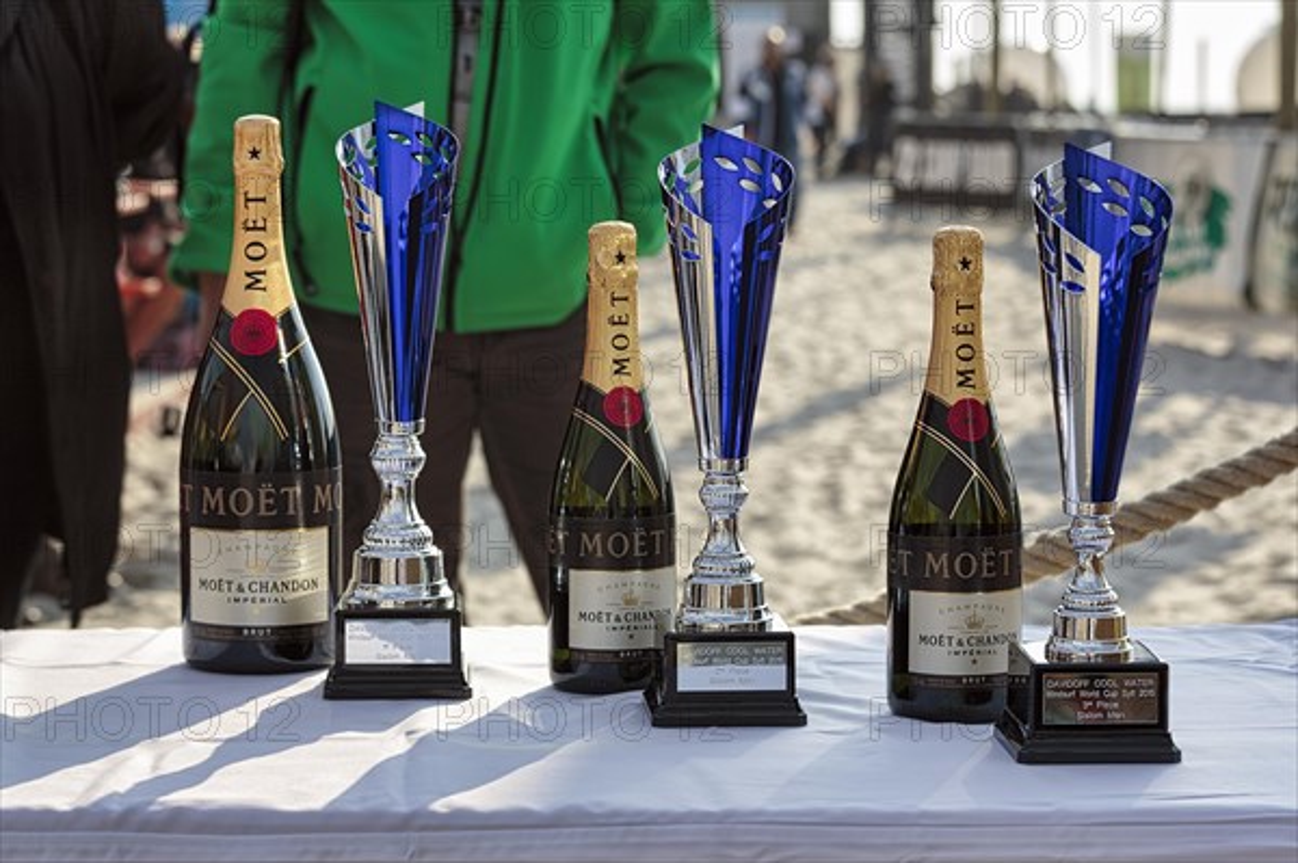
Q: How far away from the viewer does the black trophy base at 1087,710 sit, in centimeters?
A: The depth of the black trophy base at 1087,710 is 192.7 cm.
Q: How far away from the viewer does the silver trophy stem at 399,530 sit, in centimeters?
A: The depth of the silver trophy stem at 399,530 is 205.1 cm.
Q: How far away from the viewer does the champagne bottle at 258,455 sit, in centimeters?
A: The depth of the champagne bottle at 258,455 is 209.9 cm.
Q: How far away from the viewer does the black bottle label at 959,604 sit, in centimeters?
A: The depth of the black bottle label at 959,604 is 199.3 cm.
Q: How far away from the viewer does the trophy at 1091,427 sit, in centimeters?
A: The depth of the trophy at 1091,427 is 190.7 cm.
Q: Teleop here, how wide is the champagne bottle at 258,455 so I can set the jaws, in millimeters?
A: The champagne bottle at 258,455 has a width of 107 mm.
